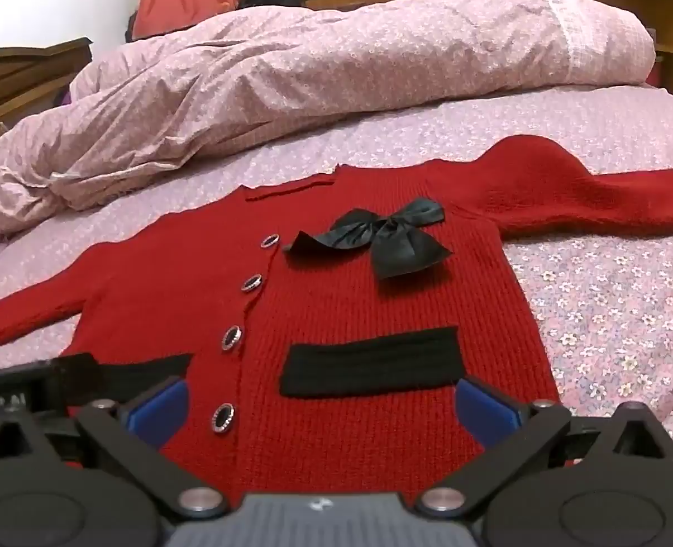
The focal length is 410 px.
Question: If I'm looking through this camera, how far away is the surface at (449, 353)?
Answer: Somewhere near 26.2 cm.

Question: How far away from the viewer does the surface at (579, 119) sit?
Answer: Looks like 56.3 cm.

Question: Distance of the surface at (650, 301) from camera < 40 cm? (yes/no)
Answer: Yes.

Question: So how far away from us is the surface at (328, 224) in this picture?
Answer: The camera is 44.2 cm from the surface at (328, 224).

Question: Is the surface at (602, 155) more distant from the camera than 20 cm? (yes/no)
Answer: Yes.

